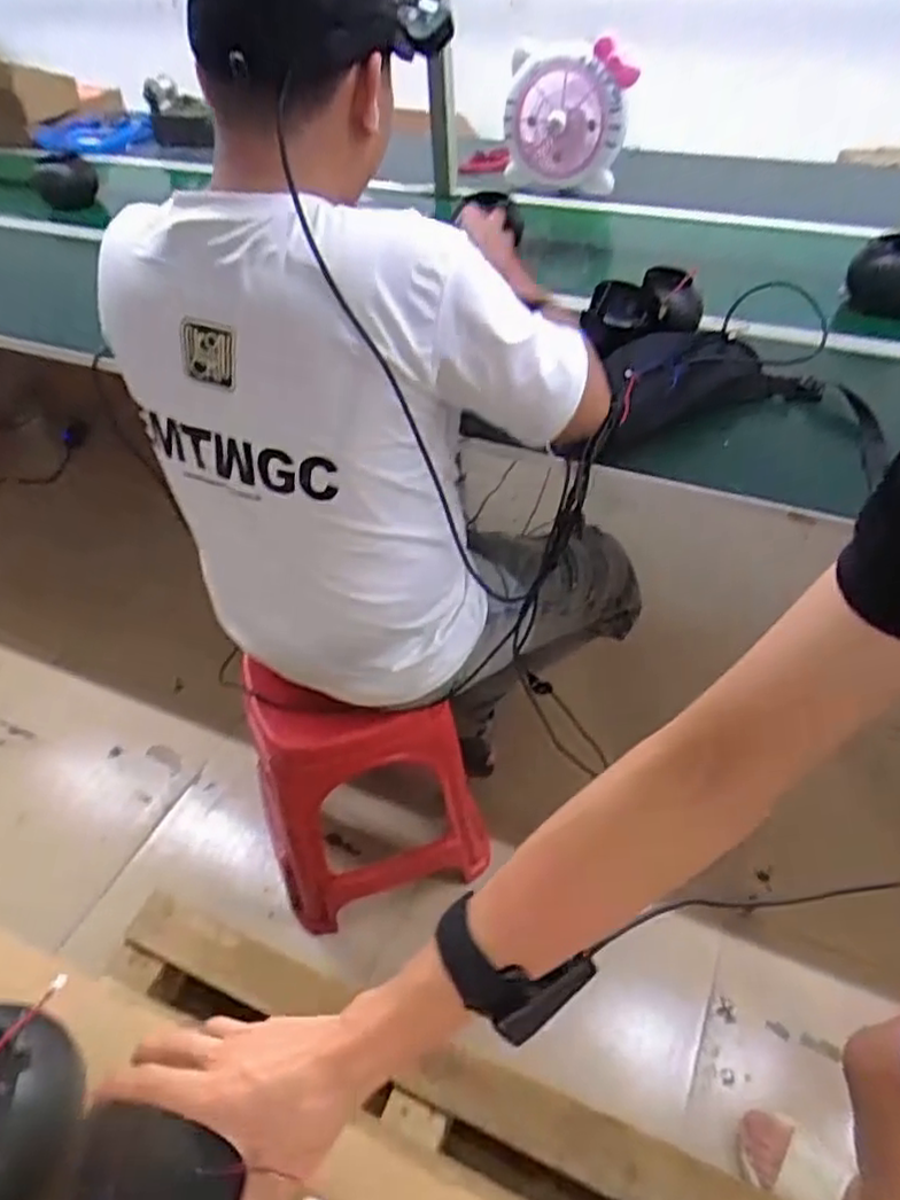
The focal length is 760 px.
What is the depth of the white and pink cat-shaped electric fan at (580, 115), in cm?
147.7
